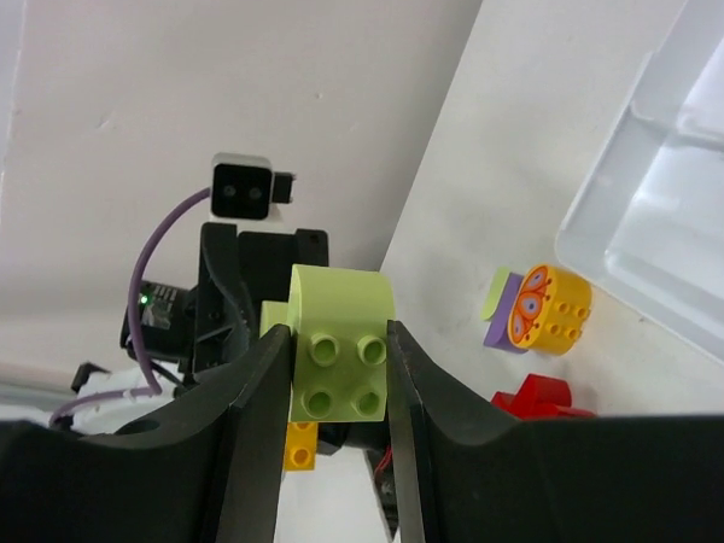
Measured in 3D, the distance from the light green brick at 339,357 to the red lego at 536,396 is 22.2 cm.
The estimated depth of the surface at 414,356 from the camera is 11.1 cm.
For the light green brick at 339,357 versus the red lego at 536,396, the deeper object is the red lego.
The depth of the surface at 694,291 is 26.1 cm.
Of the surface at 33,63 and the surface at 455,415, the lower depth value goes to the surface at 455,415.
